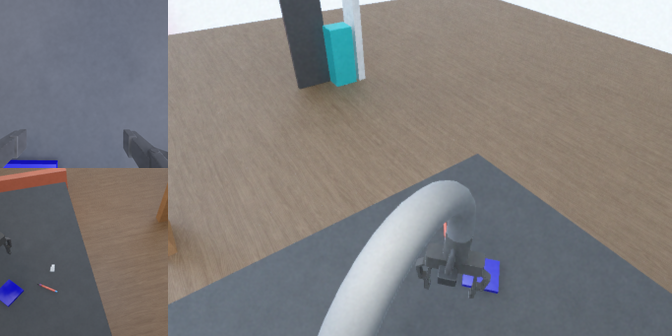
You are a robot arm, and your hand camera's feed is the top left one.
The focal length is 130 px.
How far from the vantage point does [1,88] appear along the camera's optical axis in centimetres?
19.0

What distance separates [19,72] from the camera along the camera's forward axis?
190mm

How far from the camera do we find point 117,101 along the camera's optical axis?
18.7 cm

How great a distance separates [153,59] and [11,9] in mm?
224

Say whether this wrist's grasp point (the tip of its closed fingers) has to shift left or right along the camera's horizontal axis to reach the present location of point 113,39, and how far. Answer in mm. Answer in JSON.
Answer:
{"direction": "right", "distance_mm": 52}

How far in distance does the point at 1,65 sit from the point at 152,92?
22.6 centimetres

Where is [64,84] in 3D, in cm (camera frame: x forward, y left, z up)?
(18.8, 2.9, 0.0)

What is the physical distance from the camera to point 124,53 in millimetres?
188

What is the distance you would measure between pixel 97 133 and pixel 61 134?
52 millimetres

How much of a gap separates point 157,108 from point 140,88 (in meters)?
0.038

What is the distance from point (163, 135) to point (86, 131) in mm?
114

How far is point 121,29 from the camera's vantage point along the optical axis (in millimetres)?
189

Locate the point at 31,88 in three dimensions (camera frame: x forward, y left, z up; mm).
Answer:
(189, 77, -7)

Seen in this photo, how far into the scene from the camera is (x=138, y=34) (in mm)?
188

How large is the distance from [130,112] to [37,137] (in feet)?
0.460

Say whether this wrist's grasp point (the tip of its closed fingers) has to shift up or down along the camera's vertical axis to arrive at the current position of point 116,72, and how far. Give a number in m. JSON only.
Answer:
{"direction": "up", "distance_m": 0.069}

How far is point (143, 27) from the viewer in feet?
0.619

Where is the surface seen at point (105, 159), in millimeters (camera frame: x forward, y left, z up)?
(185, -32, -111)

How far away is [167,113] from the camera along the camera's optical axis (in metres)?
0.185

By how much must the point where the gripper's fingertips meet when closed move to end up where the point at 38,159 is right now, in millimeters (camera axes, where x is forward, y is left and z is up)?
(68, 58, -57)

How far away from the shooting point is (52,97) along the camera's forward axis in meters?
0.188
